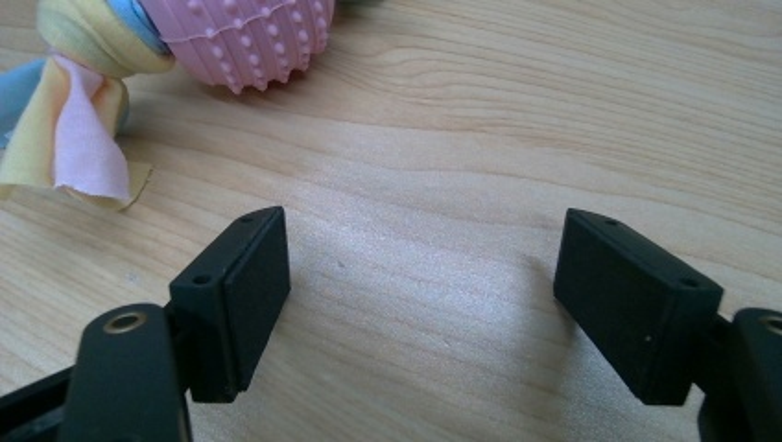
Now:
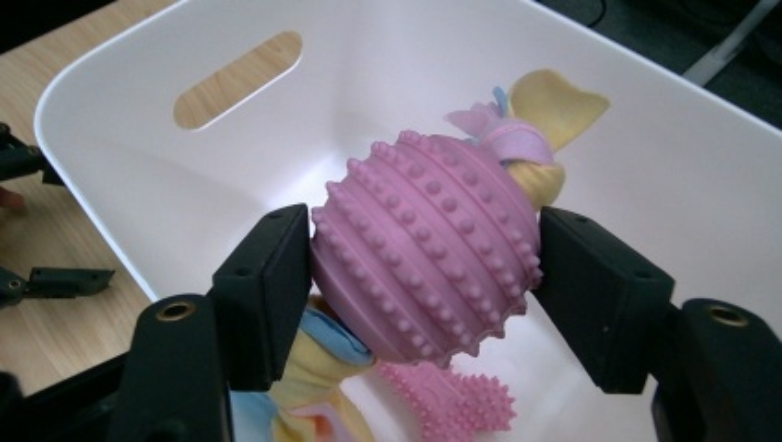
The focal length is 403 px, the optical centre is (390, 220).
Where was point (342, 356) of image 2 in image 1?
moved
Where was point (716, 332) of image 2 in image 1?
on the gripper
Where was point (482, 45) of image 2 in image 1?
out of view
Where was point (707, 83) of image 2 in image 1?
out of view
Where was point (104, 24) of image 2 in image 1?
out of view
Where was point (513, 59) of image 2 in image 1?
out of view
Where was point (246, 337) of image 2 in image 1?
on the gripper
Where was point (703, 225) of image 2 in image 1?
out of view
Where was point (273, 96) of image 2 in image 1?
out of view
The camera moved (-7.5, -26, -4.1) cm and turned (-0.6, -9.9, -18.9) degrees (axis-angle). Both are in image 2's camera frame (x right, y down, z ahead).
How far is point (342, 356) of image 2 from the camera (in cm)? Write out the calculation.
Match in image 1: it moved, so can't triangulate
Depth by eye ≈ 9.2 cm
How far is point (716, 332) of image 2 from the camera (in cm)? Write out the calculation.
Match in image 1: it moves with the camera, so can't triangulate
Depth by eye ≈ 6.0 cm
